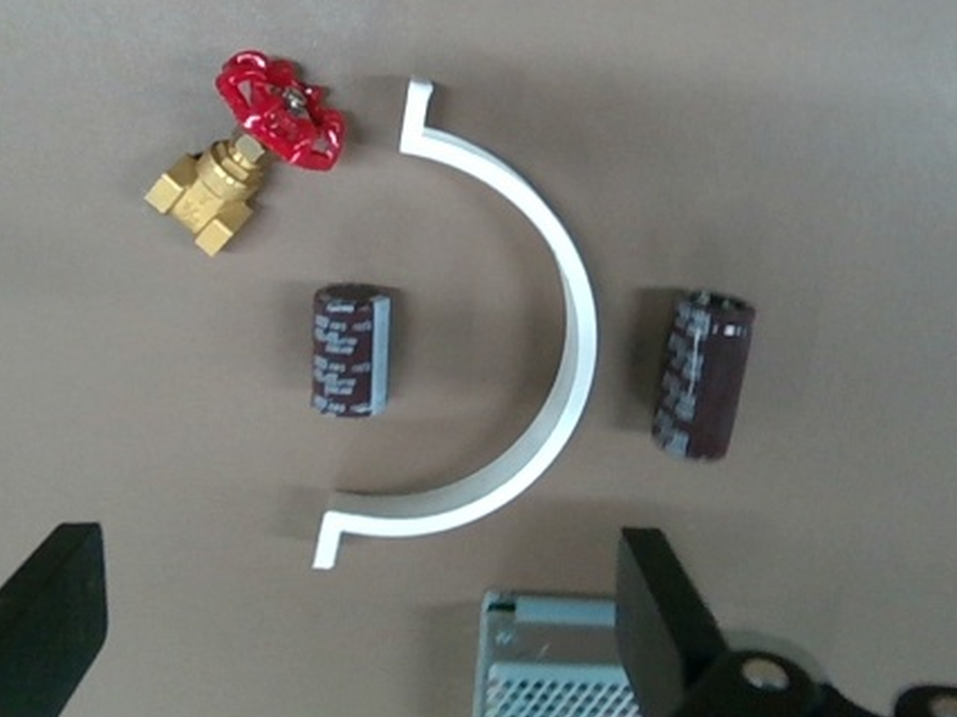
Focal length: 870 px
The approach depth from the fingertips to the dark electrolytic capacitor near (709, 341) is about 0.164 metres.
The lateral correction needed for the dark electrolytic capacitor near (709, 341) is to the right.
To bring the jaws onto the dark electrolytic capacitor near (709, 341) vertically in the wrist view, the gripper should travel 0.012 metres up.
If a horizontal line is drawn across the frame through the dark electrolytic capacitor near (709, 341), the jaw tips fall below it.
